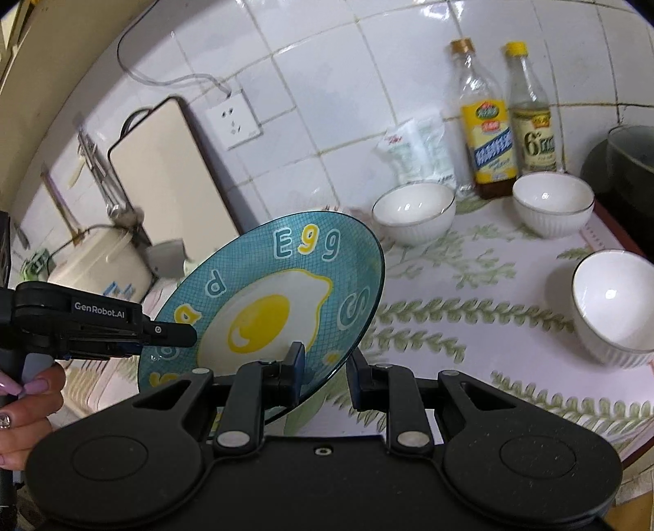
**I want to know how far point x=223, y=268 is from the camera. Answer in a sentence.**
The distance from the camera to point x=223, y=268 is 252mm.

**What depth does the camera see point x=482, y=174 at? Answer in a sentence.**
The estimated depth of point x=482, y=174 from the camera is 409mm.

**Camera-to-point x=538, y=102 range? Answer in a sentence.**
Point x=538, y=102 appears at a camera distance of 310mm.

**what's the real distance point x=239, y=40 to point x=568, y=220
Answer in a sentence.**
The distance of point x=239, y=40 from point x=568, y=220 is about 560mm.

